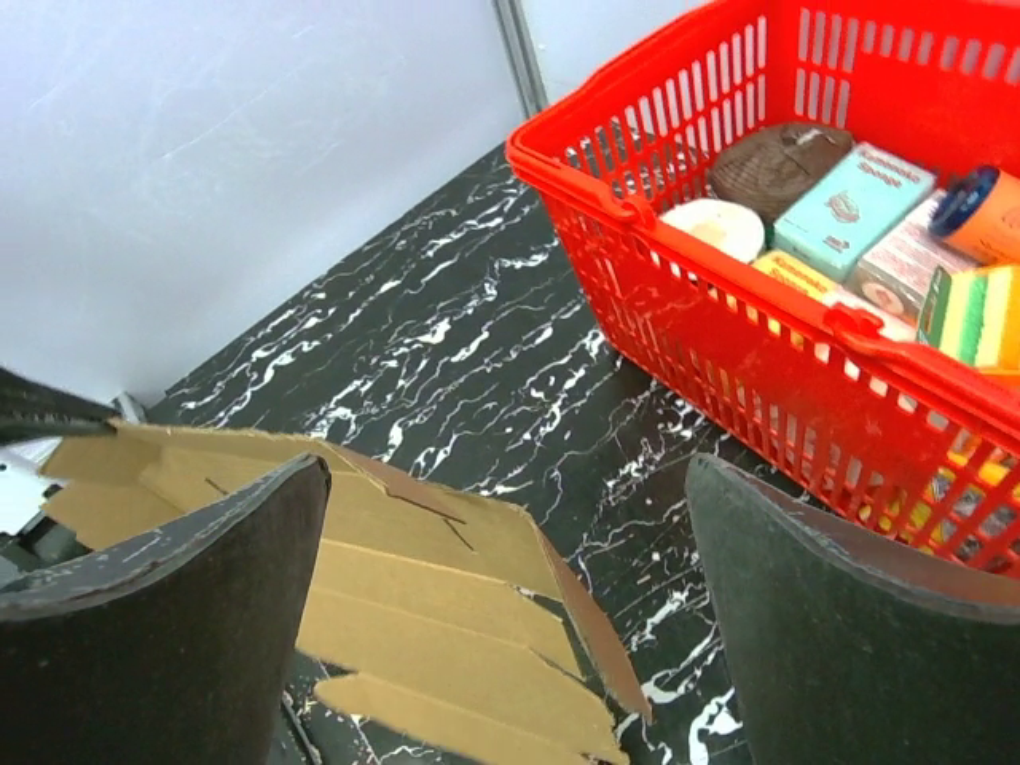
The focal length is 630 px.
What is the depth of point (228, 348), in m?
0.815
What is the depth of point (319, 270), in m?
0.885
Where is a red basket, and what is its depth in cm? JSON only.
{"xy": [883, 426], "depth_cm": 33.6}
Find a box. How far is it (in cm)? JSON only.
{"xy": [872, 187], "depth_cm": 50.0}
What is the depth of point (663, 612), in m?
0.467
